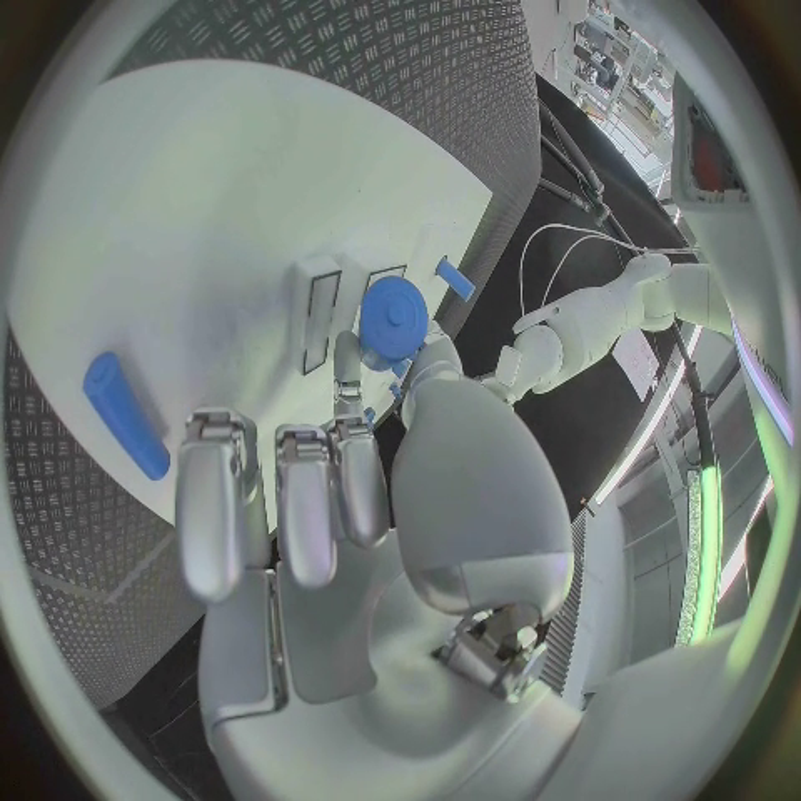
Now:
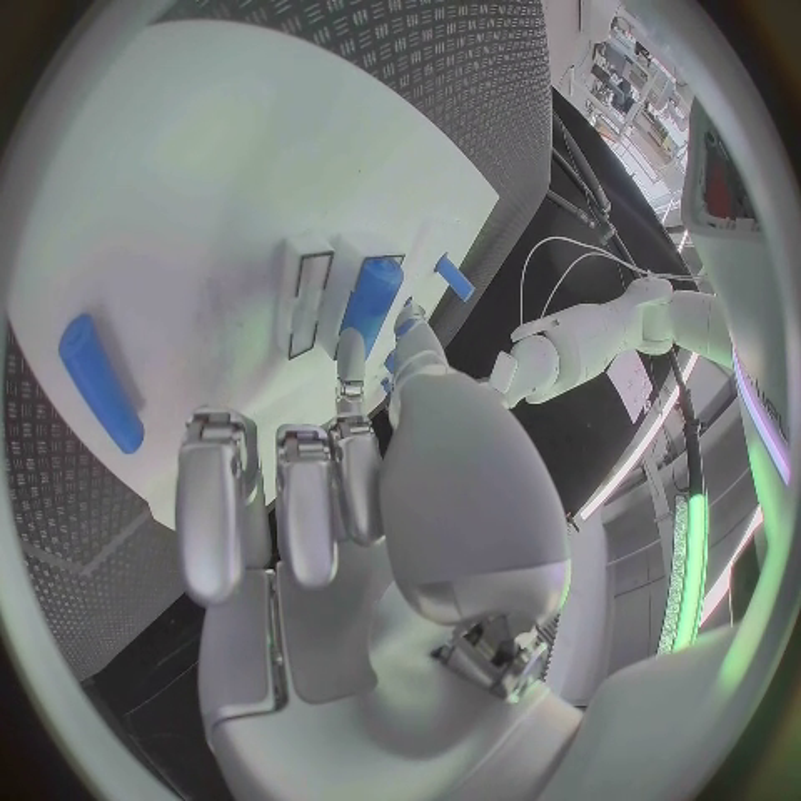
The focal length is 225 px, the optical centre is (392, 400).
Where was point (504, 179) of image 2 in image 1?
[497, 176]
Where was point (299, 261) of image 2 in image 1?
[310, 283]
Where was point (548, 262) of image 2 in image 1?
[545, 251]
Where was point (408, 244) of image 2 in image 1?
[408, 253]
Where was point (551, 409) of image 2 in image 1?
[558, 396]
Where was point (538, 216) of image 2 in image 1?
[532, 206]
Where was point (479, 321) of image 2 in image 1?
[481, 316]
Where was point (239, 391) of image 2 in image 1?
[257, 410]
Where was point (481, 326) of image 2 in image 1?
[483, 321]
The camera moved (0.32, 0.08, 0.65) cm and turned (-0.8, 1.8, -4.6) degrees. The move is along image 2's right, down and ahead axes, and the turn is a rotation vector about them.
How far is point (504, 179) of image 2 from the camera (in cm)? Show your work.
Same point in image 1: (497, 176)
Lens distortion: too large to triangulate
Depth ≈ 20.7 cm
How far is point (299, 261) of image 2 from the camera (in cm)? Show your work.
Same point in image 1: (310, 283)
Lens distortion: too large to triangulate
Depth ≈ 8.4 cm
